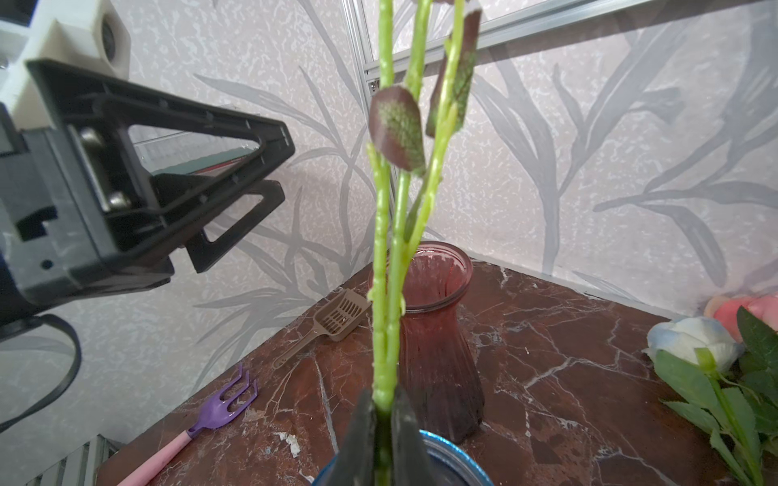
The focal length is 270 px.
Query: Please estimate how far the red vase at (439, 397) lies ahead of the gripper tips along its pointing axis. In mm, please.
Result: 133mm
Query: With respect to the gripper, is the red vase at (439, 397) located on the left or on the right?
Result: right
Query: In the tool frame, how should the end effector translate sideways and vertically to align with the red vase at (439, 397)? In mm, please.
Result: right by 68mm, down by 184mm
